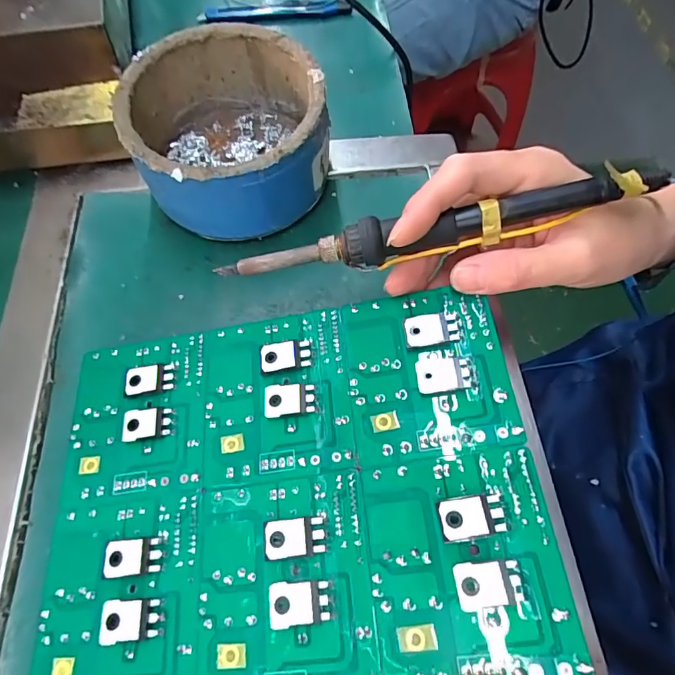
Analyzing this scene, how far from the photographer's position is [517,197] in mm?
211

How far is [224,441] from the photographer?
22.1 cm

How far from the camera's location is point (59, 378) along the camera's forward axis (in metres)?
0.27

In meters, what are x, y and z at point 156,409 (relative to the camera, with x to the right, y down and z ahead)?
(-0.090, 0.036, 0.231)

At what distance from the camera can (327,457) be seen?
0.685 feet

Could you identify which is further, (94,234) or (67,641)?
(94,234)

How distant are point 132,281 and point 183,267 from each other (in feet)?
0.11

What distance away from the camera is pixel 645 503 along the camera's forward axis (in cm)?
28.6

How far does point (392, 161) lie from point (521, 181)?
136 millimetres

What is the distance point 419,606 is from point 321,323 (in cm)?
13.1

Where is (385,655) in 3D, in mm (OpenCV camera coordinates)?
(18, 118, 173)

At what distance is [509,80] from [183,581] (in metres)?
1.10

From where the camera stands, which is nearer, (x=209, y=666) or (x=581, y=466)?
(x=209, y=666)

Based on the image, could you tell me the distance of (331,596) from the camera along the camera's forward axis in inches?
7.23

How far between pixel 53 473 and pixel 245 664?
0.436ft

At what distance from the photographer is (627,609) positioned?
0.29m

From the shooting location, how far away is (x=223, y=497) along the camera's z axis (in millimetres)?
210

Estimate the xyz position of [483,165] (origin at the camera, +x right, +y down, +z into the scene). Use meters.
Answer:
(0.064, -0.076, 0.206)

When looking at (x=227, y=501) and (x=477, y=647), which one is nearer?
(x=477, y=647)

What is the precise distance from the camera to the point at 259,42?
0.959 feet

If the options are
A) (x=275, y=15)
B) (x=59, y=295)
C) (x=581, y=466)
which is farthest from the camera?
(x=275, y=15)

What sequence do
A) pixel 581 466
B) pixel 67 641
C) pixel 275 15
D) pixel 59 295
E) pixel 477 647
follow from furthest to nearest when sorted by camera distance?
pixel 275 15, pixel 581 466, pixel 59 295, pixel 67 641, pixel 477 647

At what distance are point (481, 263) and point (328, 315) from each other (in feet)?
0.26
